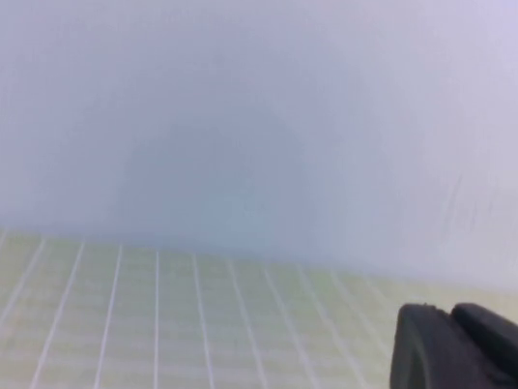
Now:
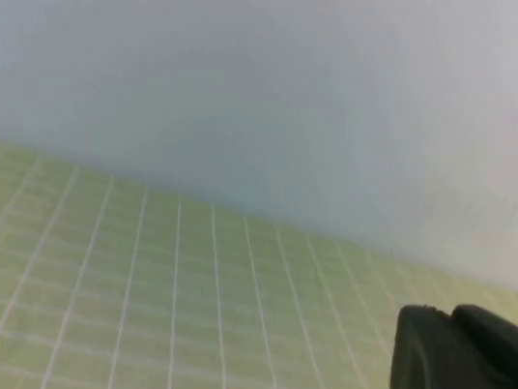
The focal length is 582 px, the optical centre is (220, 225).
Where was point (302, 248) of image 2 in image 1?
[332, 284]
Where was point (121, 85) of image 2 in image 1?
[116, 149]
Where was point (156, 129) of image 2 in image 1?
[158, 187]
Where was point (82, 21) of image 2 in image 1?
[68, 91]
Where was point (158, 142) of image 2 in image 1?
[163, 201]
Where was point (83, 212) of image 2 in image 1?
[97, 283]
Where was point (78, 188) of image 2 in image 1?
[88, 261]
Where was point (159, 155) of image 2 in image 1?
[167, 213]
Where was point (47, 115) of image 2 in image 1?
[46, 193]
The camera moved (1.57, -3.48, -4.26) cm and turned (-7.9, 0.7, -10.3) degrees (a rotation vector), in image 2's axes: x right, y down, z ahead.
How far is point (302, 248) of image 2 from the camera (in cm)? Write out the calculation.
Same point in image 1: (332, 284)
Lens distortion: small
With the camera's turn undone = (332, 284) rotated by (7.9, -0.7, 10.3) degrees = (319, 222)
Disparity in y = 222 - 248 = -26 px
Pixels from centre = 222 - 225 = -3 px
Depth = (focal length * move down - pixels from centre * move ahead) / disparity = (582 * (-3.48) - (-3) * (-4.26)) / (-26) = (-2025.36 - 12.78) / (-26) = -2038.14 / (-26) = 78.4 cm
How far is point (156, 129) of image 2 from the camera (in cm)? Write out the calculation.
Same point in image 1: (158, 187)
Lens distortion: small
With the camera's turn undone = (158, 187) rotated by (7.9, -0.7, 10.3) degrees = (165, 94)
Disparity in y = 94 - 129 = -35 px
Pixels from centre = 94 - 225 = -131 px
Depth = (focal length * move down - pixels from centre * move ahead) / disparity = (582 * (-3.48) - (-131) * (-4.26)) / (-35) = (-2025.36 - 558.06) / (-35) = -2583.42 / (-35) = 73.8 cm
